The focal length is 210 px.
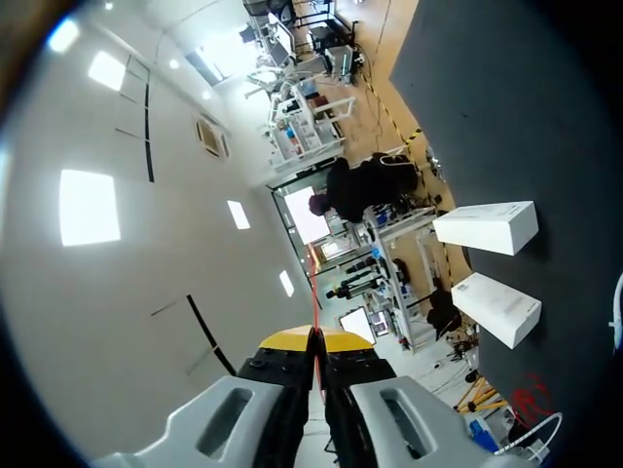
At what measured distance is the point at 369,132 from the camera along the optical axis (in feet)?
8.83

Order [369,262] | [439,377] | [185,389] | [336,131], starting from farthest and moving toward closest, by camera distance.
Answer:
[369,262] > [336,131] > [439,377] > [185,389]

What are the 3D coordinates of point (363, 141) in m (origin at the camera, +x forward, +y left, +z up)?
(3.143, -0.791, 1.636)

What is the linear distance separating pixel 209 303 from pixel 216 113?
453.6cm

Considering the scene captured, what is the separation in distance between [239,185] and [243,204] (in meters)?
0.52

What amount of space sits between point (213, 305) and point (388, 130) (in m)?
2.89

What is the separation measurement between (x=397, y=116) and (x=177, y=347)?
3.02 metres

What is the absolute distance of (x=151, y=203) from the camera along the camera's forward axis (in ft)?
5.09

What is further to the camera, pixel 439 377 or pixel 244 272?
pixel 244 272

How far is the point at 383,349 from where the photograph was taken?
320.8cm

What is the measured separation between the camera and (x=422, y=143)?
5.257ft

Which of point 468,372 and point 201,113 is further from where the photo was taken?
point 201,113

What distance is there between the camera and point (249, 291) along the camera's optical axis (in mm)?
3046

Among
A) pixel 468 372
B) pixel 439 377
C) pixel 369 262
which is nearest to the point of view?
pixel 468 372

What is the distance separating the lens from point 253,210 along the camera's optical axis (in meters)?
4.66

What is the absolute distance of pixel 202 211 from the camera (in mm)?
2541

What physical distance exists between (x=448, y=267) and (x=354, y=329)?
140.0cm

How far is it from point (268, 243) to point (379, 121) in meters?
3.66

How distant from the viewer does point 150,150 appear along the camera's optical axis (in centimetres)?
163.0

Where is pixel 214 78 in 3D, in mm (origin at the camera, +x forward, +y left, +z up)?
(3917, 2879, 4507)

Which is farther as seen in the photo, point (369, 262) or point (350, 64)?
point (369, 262)

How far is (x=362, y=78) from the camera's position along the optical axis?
6.297 feet

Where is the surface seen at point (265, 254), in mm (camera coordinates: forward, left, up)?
(4366, 1121, -353)
